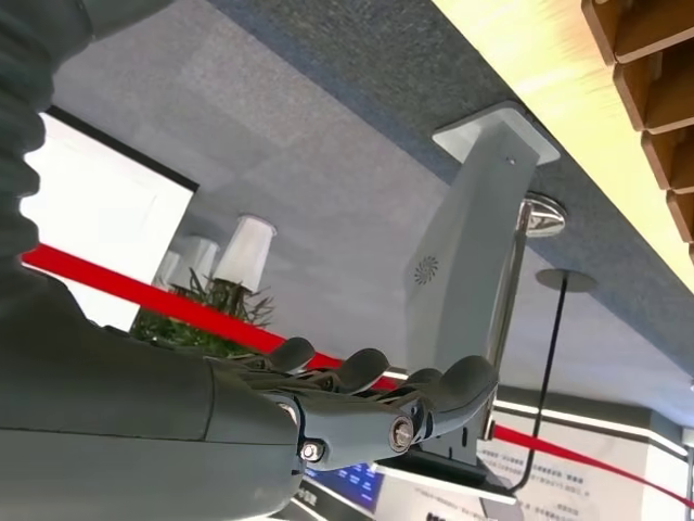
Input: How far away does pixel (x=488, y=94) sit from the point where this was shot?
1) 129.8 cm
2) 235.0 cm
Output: 1
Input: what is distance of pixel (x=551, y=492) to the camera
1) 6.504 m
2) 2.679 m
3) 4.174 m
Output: 3
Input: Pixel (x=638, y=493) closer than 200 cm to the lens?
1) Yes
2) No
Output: 2
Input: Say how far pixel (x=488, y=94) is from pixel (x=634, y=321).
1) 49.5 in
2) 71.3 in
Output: 2
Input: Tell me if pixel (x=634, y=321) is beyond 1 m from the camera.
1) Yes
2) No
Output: 1
